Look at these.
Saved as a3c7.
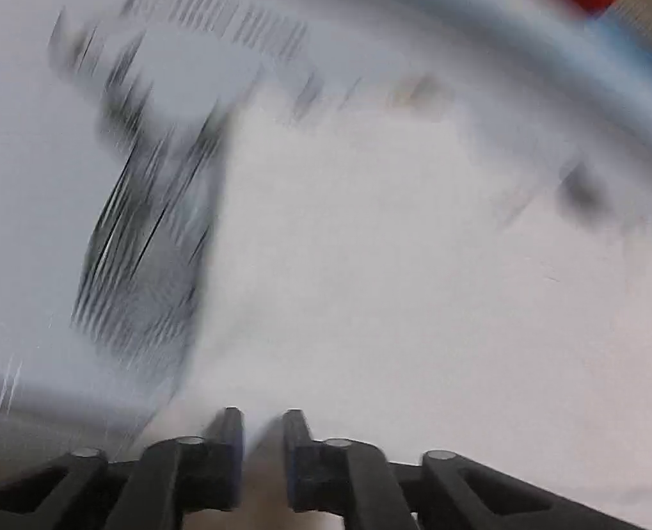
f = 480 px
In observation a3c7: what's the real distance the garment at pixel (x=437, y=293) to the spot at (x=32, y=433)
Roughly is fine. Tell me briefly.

Best guess: 18 cm.

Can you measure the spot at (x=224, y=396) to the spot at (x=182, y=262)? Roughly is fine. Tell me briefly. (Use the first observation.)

Best guess: 6 cm.

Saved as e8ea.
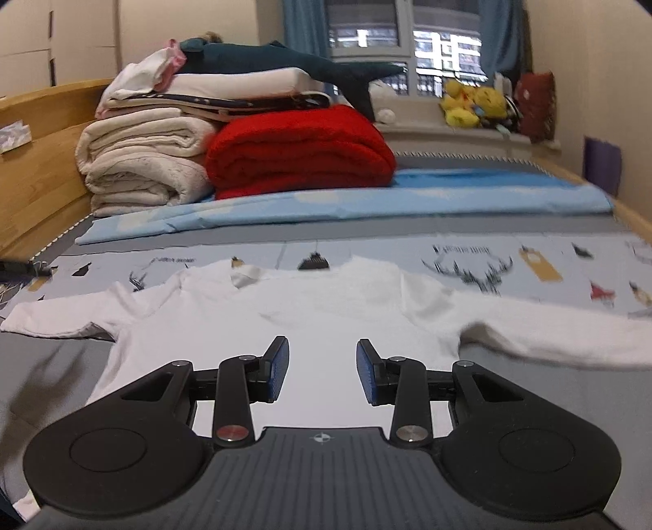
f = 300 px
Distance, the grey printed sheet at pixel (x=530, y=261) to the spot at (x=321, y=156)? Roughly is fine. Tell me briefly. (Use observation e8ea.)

Straight line: 61 cm.

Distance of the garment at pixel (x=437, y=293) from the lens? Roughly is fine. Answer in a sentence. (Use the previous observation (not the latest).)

Its depth is about 22 cm.

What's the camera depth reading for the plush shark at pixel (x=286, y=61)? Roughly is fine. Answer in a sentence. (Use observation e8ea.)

It's 85 cm away.

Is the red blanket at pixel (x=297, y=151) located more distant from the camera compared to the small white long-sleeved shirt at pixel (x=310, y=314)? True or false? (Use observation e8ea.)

true

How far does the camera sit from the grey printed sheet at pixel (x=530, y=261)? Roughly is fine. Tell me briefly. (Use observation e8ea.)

About 51 cm.

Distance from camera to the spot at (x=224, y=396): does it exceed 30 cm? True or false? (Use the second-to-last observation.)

false

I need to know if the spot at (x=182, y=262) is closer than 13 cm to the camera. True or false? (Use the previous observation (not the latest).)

false

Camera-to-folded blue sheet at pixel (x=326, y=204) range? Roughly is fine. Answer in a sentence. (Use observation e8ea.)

The camera is 77 cm from the folded blue sheet at pixel (x=326, y=204).

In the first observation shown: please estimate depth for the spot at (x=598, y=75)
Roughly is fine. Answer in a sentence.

It's roughly 49 cm from the lens.

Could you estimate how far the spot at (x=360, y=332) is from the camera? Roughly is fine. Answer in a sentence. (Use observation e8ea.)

The spot at (x=360, y=332) sits about 40 cm away.

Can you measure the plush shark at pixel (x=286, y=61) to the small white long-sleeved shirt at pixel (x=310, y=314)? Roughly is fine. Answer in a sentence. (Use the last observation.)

That's roughly 89 cm.

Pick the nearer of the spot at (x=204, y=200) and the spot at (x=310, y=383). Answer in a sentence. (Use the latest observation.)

The spot at (x=310, y=383) is closer to the camera.

